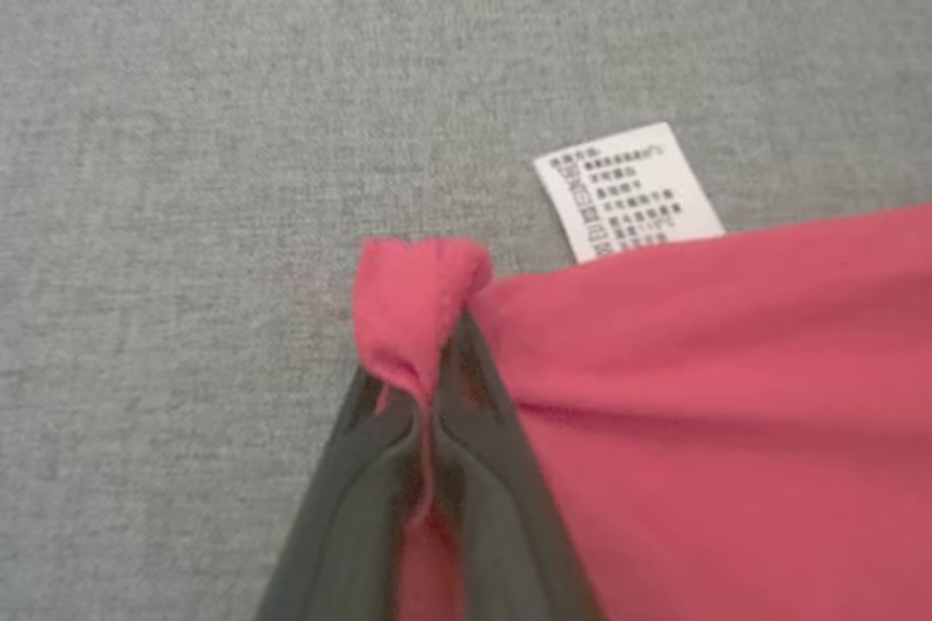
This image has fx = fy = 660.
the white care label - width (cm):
2.5
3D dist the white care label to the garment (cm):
4.9
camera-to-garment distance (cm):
9.6
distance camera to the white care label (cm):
11.3
